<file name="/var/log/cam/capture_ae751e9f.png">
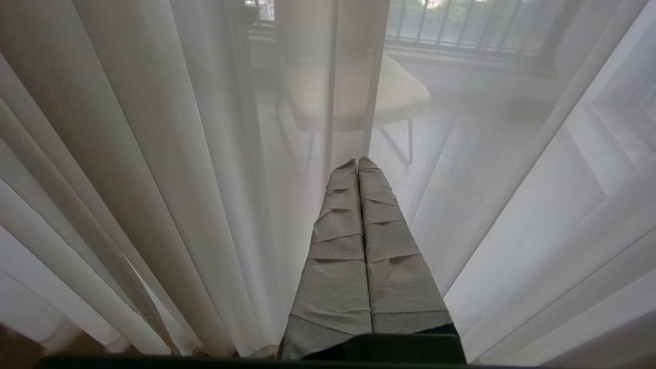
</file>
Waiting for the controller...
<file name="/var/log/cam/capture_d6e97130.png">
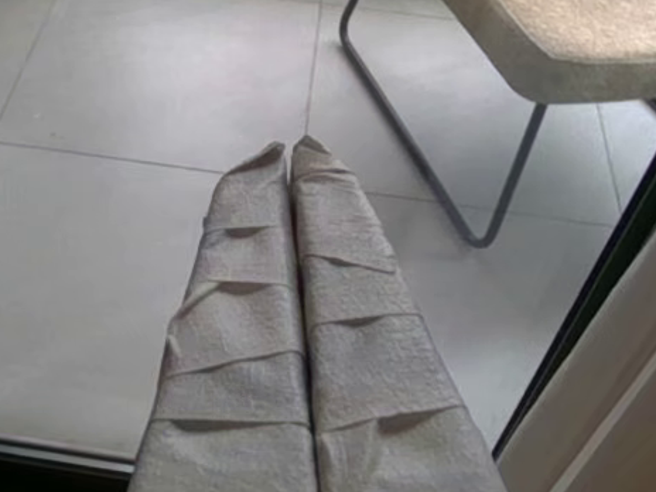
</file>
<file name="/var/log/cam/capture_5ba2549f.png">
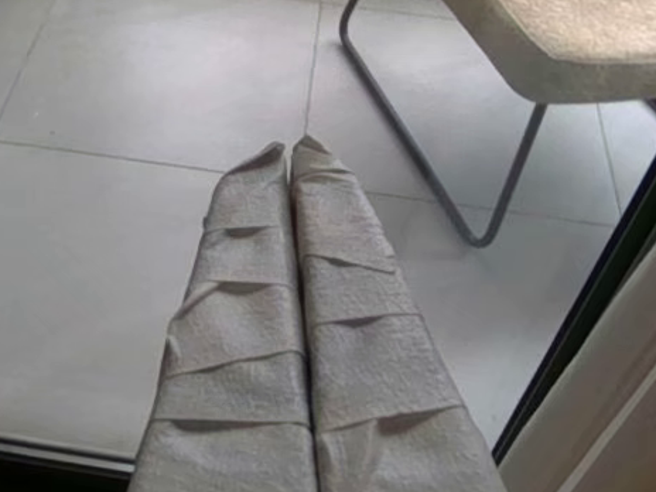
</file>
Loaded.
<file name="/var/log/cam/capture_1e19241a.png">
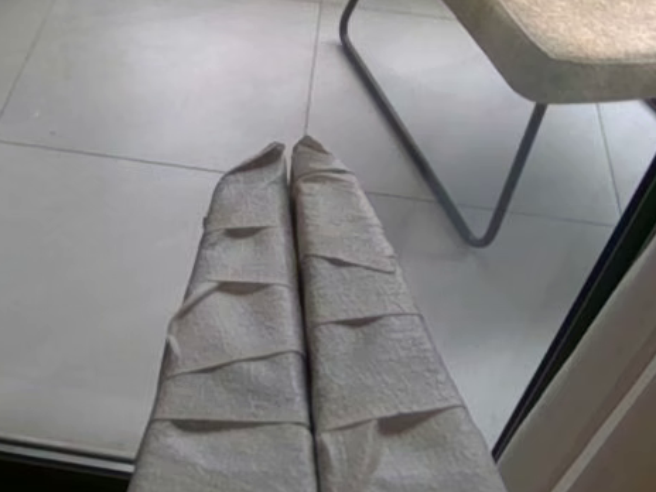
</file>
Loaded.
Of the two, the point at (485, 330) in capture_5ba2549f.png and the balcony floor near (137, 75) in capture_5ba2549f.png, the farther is the balcony floor near (137, 75) in capture_5ba2549f.png.
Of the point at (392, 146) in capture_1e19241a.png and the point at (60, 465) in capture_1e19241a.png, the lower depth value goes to the point at (60, 465) in capture_1e19241a.png.
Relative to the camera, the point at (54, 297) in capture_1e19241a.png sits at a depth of 48 in.
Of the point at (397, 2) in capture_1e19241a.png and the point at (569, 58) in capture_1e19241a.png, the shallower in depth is the point at (569, 58) in capture_1e19241a.png.
